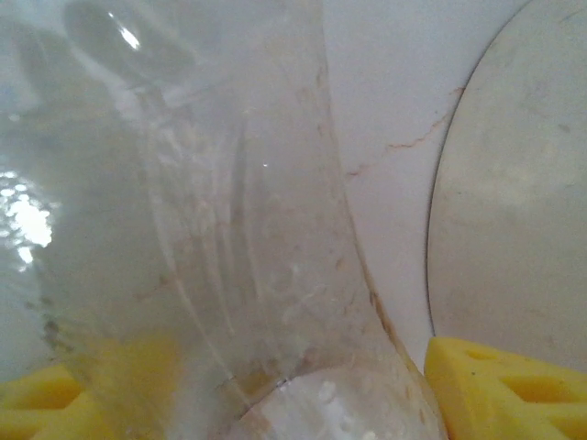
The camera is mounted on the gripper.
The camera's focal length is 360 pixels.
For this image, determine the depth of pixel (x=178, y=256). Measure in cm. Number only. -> 9.1
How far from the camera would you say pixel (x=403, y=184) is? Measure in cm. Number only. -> 12.4
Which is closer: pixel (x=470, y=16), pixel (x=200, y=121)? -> pixel (x=200, y=121)
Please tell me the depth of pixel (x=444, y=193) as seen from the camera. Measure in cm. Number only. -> 12.9
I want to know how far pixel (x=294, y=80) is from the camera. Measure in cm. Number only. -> 10.1
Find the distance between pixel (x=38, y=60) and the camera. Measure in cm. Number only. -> 7.4
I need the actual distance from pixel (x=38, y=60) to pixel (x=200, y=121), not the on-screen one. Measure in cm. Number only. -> 3.5
